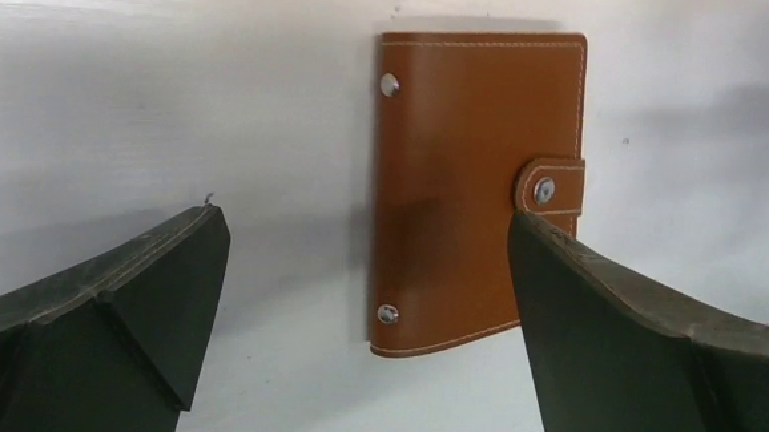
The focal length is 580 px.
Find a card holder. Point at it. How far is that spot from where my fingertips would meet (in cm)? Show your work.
Where the fingertips would meet: pixel (364, 219), depth ≈ 14.9 cm
Card holder: pixel (479, 134), depth ≈ 18.5 cm
Ahead = object depth - fingertip depth = 18.5 - 14.9 = 3.6 cm
Right of the fingertips ≈ 3.6 cm
Down from the fingertips ≈ -2.3 cm
Total distance = sqrt(ahead^2 + right^2 + down^2) = sqrt(3.6^2 + 3.6^2 + (-2.3)^2) = 5.6 cm
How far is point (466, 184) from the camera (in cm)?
18.7
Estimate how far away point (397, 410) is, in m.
0.21
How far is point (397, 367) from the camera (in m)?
0.20
